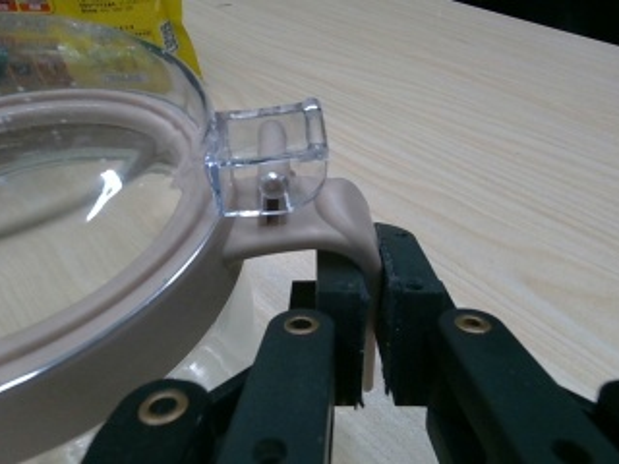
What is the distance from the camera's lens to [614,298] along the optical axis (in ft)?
0.58

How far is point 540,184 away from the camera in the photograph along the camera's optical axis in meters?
0.23

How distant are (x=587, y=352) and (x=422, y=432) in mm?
75

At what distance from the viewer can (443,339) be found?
0.225 feet

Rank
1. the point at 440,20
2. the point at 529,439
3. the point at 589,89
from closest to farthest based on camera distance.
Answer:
1. the point at 529,439
2. the point at 589,89
3. the point at 440,20

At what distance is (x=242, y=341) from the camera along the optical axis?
162mm

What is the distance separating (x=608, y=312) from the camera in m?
0.17

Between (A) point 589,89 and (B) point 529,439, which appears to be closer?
(B) point 529,439

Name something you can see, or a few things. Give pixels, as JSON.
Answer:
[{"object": "beige-rimmed clear lid", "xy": [39, 240]}, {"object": "clear clasp", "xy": [267, 157]}]

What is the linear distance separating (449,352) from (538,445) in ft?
0.07

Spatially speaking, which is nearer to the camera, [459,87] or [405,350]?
[405,350]

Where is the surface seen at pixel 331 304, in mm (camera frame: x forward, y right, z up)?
(78, 4, -13)

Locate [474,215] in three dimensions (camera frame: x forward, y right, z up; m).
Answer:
(0.213, 0.085, 0.008)

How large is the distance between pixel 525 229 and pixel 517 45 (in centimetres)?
26.6

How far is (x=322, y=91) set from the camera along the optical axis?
307mm

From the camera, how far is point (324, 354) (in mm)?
65

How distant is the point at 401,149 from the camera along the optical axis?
0.25 meters
